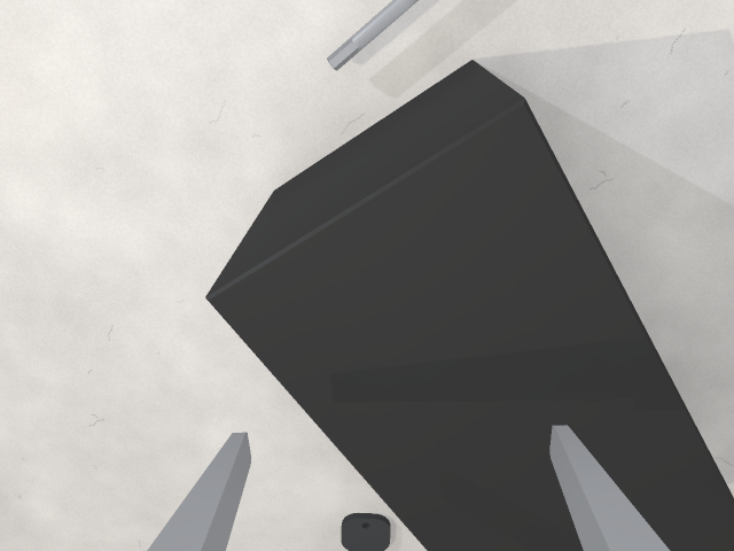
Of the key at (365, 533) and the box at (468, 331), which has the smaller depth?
the box

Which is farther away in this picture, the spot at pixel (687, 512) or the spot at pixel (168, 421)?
The spot at pixel (168, 421) lies farther out.

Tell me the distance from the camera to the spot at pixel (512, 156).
Its depth is about 11 centimeters.

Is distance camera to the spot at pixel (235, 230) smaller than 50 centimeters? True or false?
True

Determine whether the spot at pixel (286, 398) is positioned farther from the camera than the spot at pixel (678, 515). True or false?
True

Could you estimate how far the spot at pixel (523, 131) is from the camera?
I'd say 11 centimeters.

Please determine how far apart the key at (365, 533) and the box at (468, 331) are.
The distance is about 19 centimeters.

